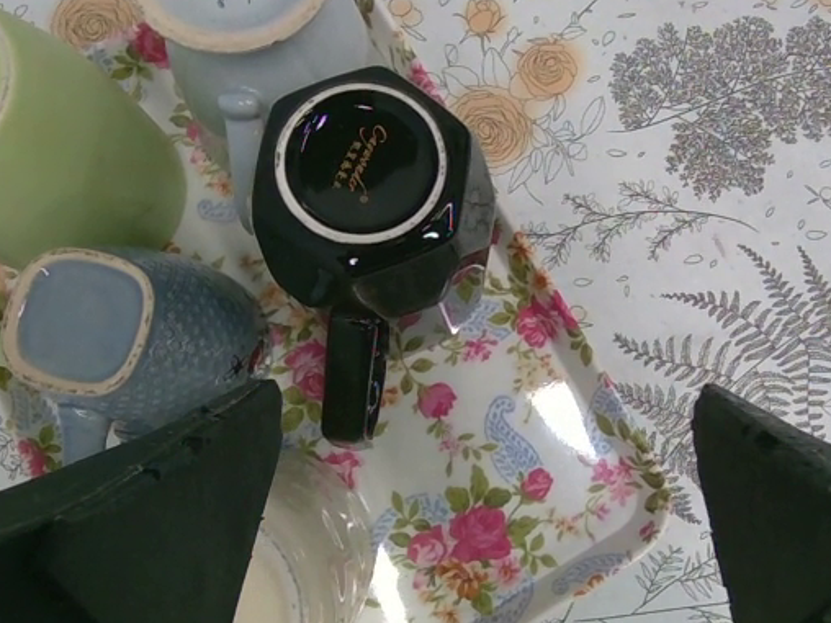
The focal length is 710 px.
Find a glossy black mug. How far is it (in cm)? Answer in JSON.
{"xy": [375, 187], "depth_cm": 19.3}
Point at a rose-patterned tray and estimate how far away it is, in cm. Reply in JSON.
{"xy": [506, 478], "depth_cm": 29.1}
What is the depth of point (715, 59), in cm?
33.2
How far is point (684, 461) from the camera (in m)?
0.301
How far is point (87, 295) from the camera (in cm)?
20.5
